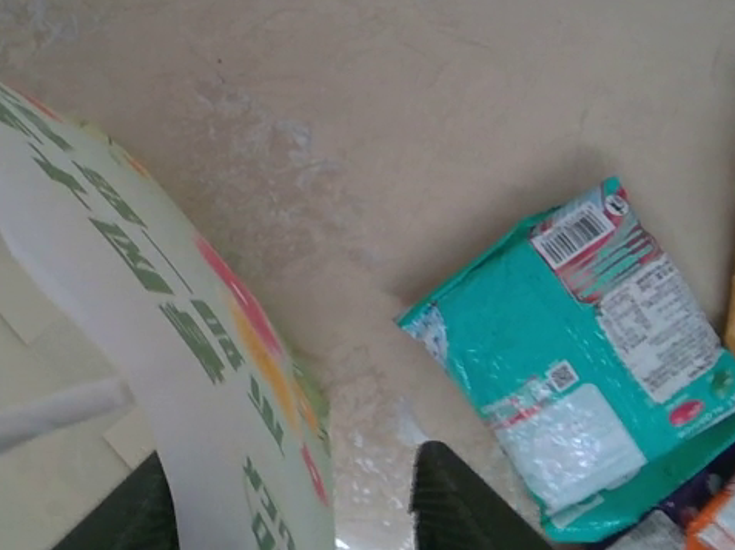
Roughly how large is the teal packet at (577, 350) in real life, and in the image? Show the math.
True size ≈ 15.0 cm
Opposite edges: (496, 244), (679, 482)
Size in the image = sqrt((679 - 496)^2 + (482 - 244)^2) = 300 px
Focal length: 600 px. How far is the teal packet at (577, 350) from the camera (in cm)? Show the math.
Depth = focal length * true size / size in the image = 600 * 15.0 / 300 = 30.0 cm
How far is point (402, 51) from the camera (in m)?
0.332
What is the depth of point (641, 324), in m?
0.296
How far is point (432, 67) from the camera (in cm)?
33.1
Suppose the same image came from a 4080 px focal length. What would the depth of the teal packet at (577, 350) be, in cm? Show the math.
Depth = focal length * true size / size in the image = 4080 * 15.0 / 300 = 204.0 cm
